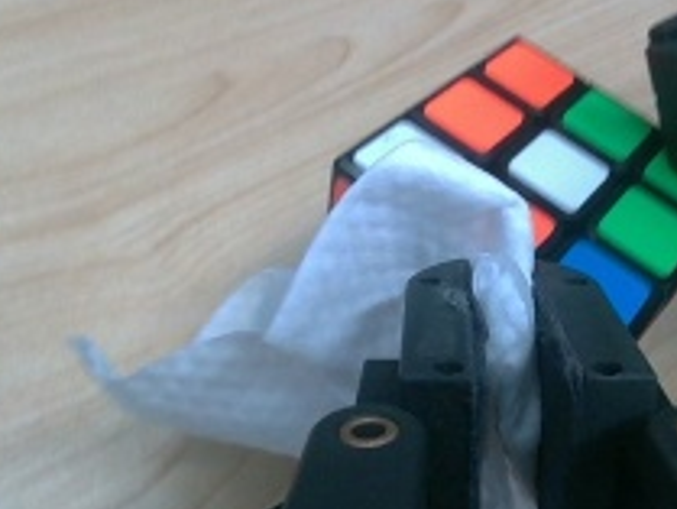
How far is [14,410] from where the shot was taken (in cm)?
14.6

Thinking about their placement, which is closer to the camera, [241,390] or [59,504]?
[241,390]

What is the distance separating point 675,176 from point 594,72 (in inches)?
4.90

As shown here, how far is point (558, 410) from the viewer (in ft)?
0.253

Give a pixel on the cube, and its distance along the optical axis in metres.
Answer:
[555,166], 0.121 metres

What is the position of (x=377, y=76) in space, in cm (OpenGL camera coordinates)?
(1.3, 5.5, -22.0)

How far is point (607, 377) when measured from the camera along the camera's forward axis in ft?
0.229

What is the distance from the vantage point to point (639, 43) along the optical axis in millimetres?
246

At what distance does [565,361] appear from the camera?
0.245 ft

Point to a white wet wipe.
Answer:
(344,299)

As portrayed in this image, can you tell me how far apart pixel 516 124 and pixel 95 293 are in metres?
0.101

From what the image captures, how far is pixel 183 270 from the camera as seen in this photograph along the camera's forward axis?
170mm

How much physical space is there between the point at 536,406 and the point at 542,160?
0.047m

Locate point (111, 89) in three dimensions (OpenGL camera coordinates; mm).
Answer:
(-61, 45, -205)

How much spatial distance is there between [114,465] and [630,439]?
0.342 ft

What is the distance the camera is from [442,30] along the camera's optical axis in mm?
238

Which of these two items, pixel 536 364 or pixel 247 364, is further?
pixel 247 364

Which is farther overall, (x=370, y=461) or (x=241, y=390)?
(x=241, y=390)

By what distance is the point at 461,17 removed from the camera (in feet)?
0.801
